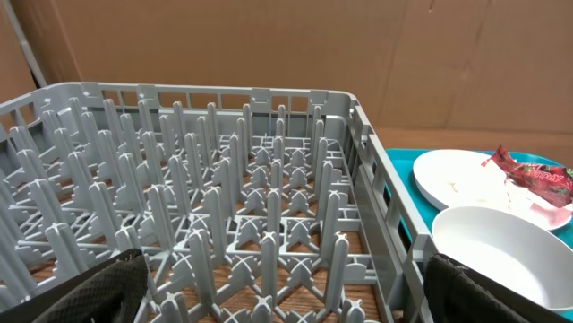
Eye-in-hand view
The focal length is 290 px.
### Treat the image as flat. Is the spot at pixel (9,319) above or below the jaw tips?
below

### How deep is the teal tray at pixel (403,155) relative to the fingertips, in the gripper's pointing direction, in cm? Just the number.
36.7

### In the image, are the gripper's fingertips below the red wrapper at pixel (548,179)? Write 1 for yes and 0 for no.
1

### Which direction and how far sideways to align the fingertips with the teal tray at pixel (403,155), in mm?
192 right

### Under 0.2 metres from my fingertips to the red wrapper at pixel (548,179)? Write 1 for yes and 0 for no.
0

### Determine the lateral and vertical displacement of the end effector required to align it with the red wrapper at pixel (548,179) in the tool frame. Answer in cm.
33.8 right and 11.2 down

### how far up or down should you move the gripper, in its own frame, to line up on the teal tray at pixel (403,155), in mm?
130 down

